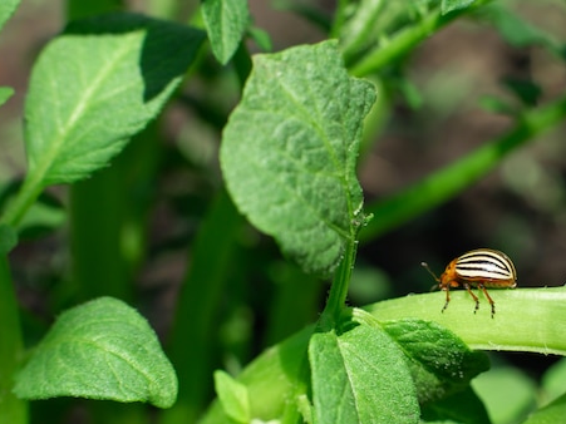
Along the camera's viewing axis, the small green leaflet at pixel column 299, row 152 is 172 millimetres out.
Measured point to point, the beetle at pixel column 477, row 275 and the small green leaflet at pixel column 299, row 152 are 42 millimetres apart.
Depth-wise, of the surface at column 394, row 361 and the surface at column 118, row 106, the nearer is the surface at column 394, row 361.
Measured in 3D, the distance from the surface at column 394, row 361 to the surface at column 408, row 405 is 6 millimetres.
The estimated distance from the surface at column 70, row 346 to the surface at column 118, row 106 is 38 millimetres.
The estimated depth of the surface at column 70, row 346 from the camera is 199 millimetres.
In camera coordinates, the beetle at pixel column 477, row 275 has a depth of 204 millimetres.
Looking through the camera, the surface at column 408, row 405 is about 180 millimetres away.
